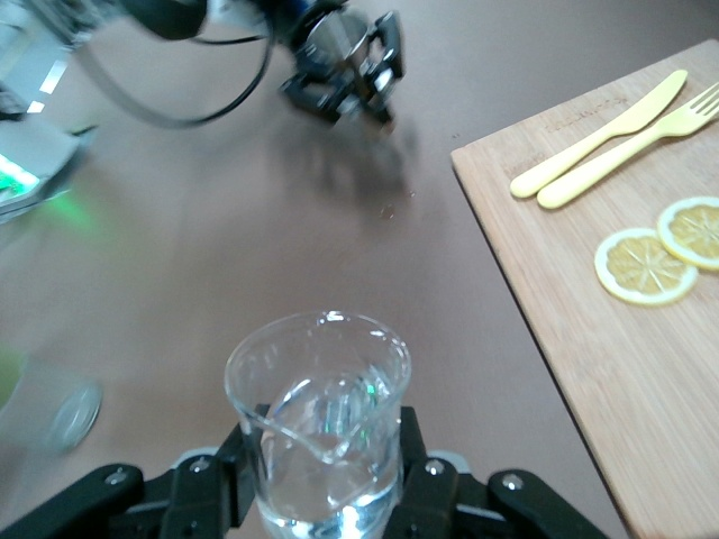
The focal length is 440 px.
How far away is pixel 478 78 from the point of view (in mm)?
483

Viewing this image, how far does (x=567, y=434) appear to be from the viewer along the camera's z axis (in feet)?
0.89

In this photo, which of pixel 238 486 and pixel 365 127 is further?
pixel 365 127

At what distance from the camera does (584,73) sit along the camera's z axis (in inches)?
16.67

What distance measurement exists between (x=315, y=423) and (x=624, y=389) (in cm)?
19.3

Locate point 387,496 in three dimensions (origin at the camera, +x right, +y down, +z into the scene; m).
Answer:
(0.008, 0.076, 0.146)

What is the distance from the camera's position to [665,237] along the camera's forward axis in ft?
0.95

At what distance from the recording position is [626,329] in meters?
0.27

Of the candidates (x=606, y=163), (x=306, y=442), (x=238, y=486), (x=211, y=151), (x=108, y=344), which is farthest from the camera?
(x=211, y=151)

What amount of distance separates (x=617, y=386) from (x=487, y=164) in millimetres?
215

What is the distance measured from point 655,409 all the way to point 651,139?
8.16 inches

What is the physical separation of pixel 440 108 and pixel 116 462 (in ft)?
1.57

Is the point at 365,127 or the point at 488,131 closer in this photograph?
the point at 488,131

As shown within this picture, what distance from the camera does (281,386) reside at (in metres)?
0.19

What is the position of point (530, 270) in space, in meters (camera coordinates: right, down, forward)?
(0.124, -0.001, 0.319)

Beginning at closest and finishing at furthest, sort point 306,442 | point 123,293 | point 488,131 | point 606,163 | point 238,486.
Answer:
point 238,486 < point 306,442 < point 606,163 < point 488,131 < point 123,293

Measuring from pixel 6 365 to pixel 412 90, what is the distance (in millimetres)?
493

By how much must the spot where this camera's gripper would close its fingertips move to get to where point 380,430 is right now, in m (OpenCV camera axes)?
(0.018, 0.000, -0.002)

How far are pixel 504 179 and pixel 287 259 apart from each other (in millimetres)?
223

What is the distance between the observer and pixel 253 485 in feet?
0.45

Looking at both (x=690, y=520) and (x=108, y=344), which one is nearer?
(x=690, y=520)

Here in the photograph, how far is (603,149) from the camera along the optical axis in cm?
34.5

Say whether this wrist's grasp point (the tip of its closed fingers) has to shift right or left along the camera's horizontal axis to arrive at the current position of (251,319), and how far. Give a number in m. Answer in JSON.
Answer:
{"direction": "left", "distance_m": 0.097}

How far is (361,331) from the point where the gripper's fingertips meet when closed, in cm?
9.6

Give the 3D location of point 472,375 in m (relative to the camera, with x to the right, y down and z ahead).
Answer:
(0.079, 0.075, 0.311)

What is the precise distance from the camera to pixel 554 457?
0.871 feet

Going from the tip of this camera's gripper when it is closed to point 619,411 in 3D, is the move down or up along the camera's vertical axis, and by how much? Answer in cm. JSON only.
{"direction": "down", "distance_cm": 2.2}
